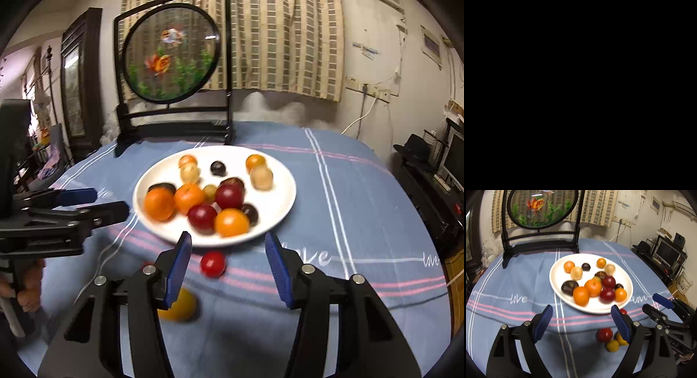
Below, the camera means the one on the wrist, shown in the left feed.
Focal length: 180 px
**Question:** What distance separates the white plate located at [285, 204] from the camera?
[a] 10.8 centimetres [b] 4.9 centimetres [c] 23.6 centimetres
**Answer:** c

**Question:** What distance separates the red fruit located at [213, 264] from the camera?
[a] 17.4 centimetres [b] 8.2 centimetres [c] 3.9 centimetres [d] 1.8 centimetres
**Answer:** a

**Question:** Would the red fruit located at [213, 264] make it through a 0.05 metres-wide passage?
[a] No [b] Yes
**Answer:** b

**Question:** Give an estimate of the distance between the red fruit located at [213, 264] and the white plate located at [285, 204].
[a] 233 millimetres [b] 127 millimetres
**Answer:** b

